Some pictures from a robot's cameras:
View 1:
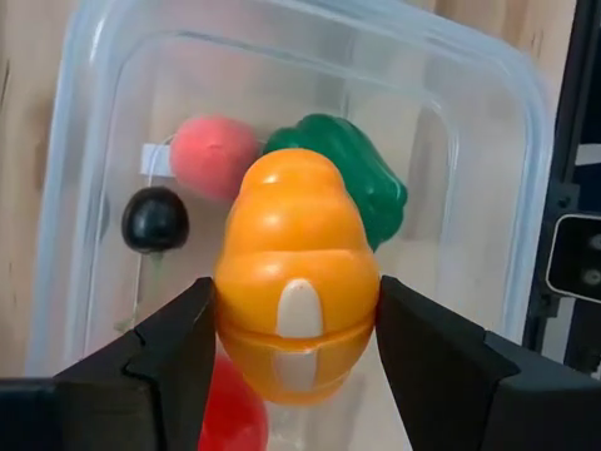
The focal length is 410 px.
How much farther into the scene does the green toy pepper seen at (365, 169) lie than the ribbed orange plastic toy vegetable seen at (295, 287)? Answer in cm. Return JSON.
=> {"value_cm": 4.8}
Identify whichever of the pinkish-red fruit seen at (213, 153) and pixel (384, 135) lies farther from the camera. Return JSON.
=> {"value": "pixel (384, 135)"}
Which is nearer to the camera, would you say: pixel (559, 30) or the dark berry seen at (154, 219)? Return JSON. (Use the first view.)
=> {"value": "dark berry seen at (154, 219)"}
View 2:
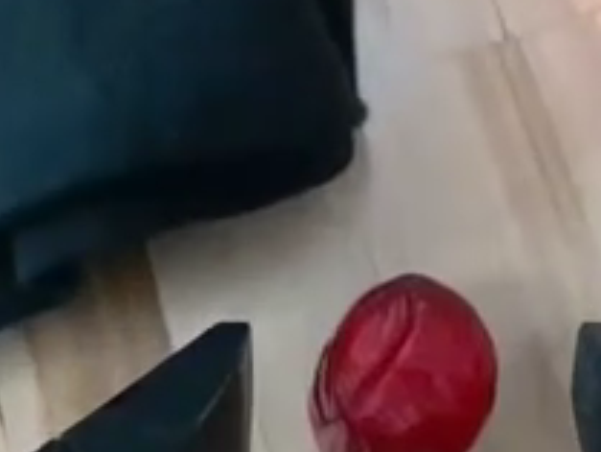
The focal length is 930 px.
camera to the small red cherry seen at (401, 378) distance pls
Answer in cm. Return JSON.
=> {"value_cm": 10.5}
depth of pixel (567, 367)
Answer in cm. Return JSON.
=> {"value_cm": 11.8}
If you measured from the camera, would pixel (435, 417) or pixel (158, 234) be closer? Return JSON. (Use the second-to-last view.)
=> {"value": "pixel (435, 417)"}
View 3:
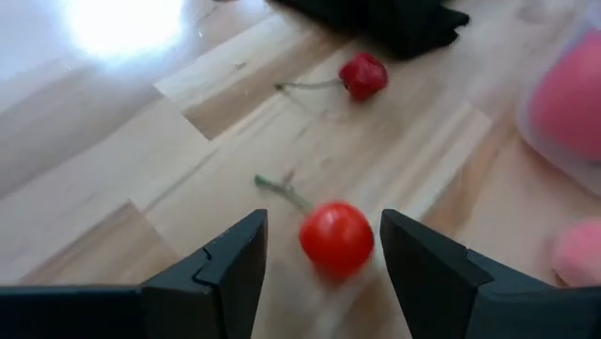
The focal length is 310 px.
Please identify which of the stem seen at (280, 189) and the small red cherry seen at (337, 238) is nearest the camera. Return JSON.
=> {"value": "small red cherry"}
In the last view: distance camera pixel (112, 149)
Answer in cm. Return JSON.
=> {"value_cm": 12.1}
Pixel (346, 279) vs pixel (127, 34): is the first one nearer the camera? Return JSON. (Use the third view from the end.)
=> {"value": true}
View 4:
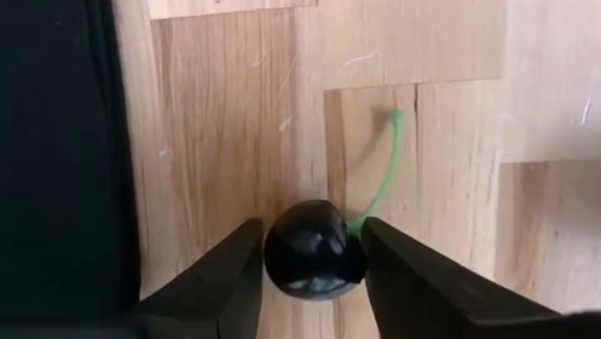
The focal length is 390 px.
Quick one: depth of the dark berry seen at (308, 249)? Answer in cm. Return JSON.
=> {"value_cm": 9.6}
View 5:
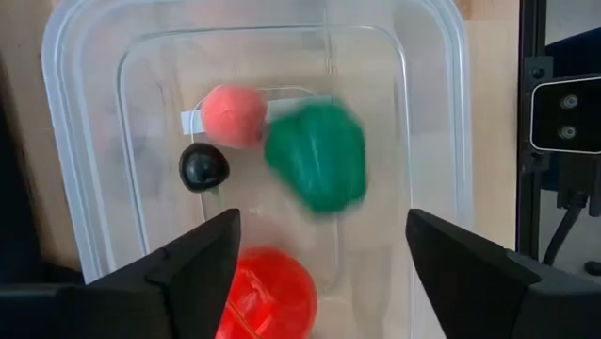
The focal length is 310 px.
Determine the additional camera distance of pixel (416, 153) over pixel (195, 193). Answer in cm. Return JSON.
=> {"value_cm": 2.9}
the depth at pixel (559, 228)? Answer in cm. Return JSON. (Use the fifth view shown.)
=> {"value_cm": 22.2}
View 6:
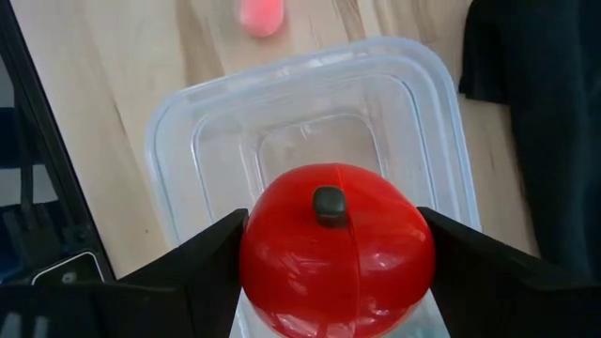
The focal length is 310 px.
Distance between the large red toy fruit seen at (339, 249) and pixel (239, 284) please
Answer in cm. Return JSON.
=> {"value_cm": 3.5}
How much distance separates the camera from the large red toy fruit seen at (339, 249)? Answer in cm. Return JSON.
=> {"value_cm": 7.5}
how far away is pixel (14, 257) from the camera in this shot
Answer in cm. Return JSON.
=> {"value_cm": 18.7}
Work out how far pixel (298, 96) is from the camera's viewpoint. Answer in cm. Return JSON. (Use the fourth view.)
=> {"value_cm": 10.4}
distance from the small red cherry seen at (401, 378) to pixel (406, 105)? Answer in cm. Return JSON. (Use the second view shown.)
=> {"value_cm": 4.0}
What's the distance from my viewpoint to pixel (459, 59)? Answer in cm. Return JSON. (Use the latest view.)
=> {"value_cm": 17.7}
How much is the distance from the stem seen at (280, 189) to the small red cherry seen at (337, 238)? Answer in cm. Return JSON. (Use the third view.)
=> {"value_cm": 3.3}
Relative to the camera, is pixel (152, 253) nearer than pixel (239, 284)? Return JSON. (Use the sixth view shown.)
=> {"value": false}
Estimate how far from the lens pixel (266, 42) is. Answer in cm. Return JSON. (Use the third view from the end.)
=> {"value_cm": 10.1}
